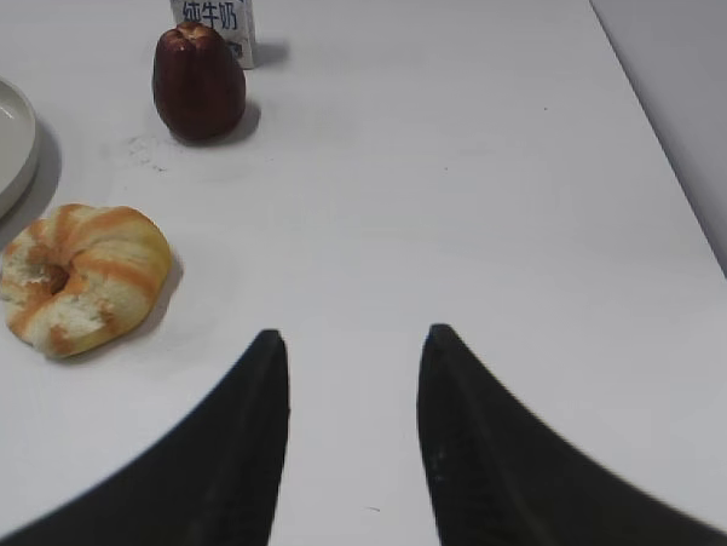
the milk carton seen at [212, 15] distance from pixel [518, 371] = 35.7 cm.
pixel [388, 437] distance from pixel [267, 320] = 10.2 cm.
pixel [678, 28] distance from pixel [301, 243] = 38.8 cm.
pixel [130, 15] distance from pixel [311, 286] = 36.1 cm.
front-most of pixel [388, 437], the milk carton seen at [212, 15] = Pixel [388, 437].
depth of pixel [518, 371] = 34.6 cm.
